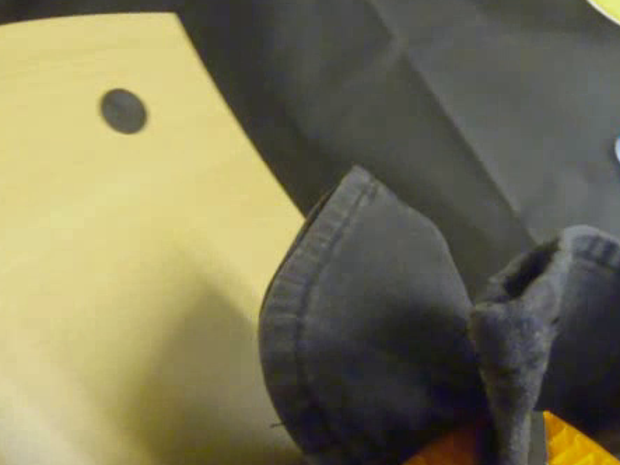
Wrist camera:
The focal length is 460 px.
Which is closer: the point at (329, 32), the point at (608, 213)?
point at (608, 213)
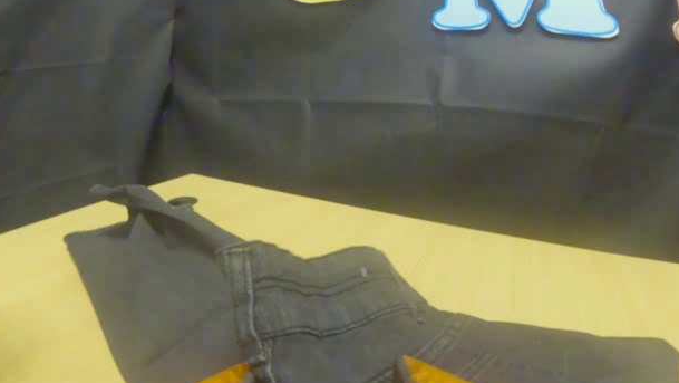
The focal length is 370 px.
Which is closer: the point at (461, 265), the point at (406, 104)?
point at (461, 265)
